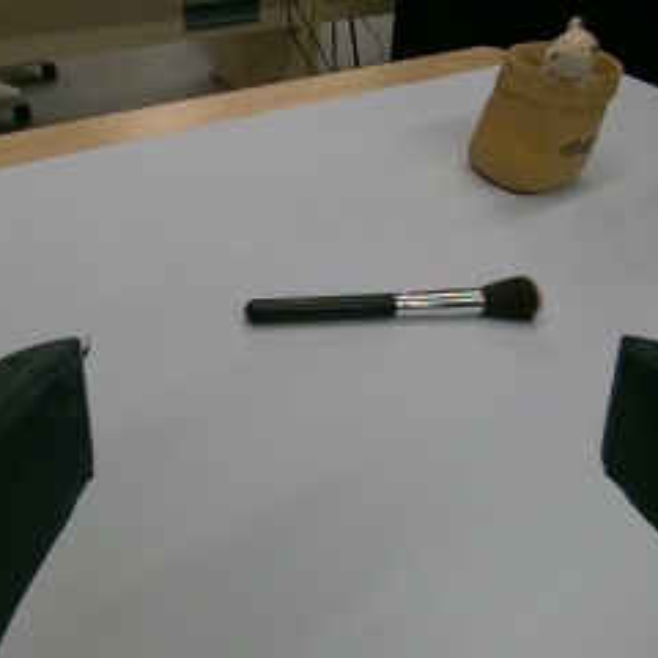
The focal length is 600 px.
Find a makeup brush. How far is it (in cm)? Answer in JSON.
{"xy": [505, 300], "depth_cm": 29.8}
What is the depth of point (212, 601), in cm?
19.2
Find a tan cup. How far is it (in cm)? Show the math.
Position in the image: (538, 130)
Opposite edges: (492, 95), (596, 137)
Size in pixels = √((596 - 492)² + (137 - 95)²) = 112 px
Actual size ≈ 7.3 cm
Distance from the camera = focal length · actual size / size in pixels = 600 · 7.3 / 112 = 39.1 cm
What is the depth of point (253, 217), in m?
0.363
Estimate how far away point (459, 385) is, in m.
0.269
